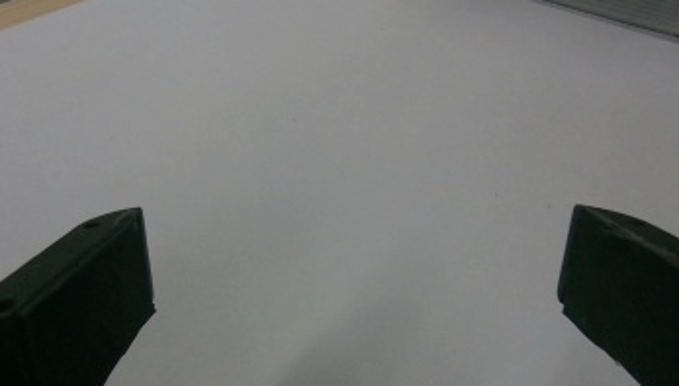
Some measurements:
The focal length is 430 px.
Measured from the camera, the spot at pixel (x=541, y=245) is 19 centimeters away.
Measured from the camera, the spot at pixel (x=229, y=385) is 14 centimeters away.
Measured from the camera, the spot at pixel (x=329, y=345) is 16 centimeters away.
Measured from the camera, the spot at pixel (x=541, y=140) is 24 centimeters away.
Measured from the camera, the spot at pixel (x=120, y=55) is 27 centimeters away.
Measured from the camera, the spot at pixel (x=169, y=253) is 18 centimeters away.
